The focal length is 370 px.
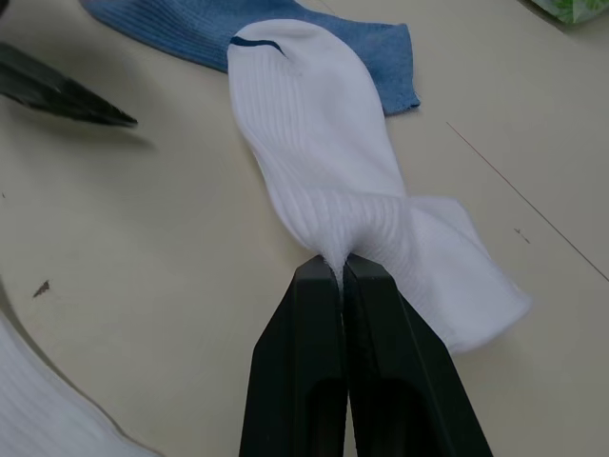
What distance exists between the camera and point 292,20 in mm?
215

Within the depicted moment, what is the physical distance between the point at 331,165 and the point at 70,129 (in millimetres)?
124

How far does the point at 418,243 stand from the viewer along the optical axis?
13.2cm

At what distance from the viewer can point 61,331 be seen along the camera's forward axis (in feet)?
0.450

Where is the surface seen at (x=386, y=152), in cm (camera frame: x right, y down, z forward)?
(3.9, -3.5, 17.6)

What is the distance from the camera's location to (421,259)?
128 mm

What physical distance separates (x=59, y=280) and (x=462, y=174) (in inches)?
8.04

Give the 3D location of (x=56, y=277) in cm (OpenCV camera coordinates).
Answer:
(-9.8, 2.0, 14.6)

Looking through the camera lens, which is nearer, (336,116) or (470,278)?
(470,278)

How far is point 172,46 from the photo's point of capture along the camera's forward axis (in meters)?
0.208

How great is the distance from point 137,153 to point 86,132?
0.087 feet

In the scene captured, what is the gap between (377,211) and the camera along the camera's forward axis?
103mm

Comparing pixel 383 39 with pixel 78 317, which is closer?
pixel 78 317

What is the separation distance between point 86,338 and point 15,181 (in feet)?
0.255

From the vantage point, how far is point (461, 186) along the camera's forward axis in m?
0.208

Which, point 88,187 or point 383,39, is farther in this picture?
point 383,39

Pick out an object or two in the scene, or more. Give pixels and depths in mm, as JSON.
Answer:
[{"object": "soft white ankle sock", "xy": [319, 157], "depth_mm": 160}]

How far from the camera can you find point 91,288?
0.146 meters
